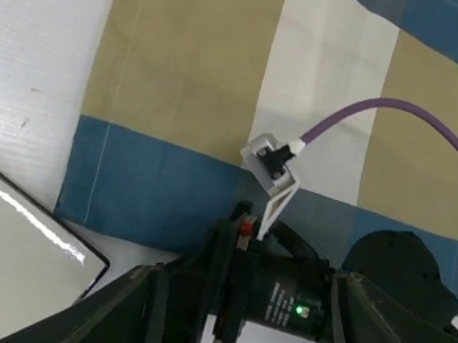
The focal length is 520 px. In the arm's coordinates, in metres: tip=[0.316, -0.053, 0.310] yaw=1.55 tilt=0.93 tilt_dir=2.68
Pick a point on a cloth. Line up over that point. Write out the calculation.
Cloth: at (261, 16)
Spot straight below the gripper: (73, 218)
Offset right in the image ≈ 0.163 m
Offset up in the image ≈ 0.178 m
Image right, in the arm's axes = (cos(yaw), sin(yaw)) = (cos(1.55), sin(1.55)) = (0.021, 1.000)
Image up, in the arm's axes = (-sin(yaw), cos(yaw)) = (-1.000, 0.021)
Move = offset right × image right + offset up × image up = 0.163 × (0.021, 1.000) + 0.178 × (-1.000, 0.021) = (-0.175, 0.167) m
New position = tip + move = (0.316, -0.053) + (-0.175, 0.167) = (0.141, 0.114) m
Length of the move = √((-0.175)² + 0.167²) = 0.242 m
Lined up already (within 0.02 m)? 0.242 ≥ 0.02, so no
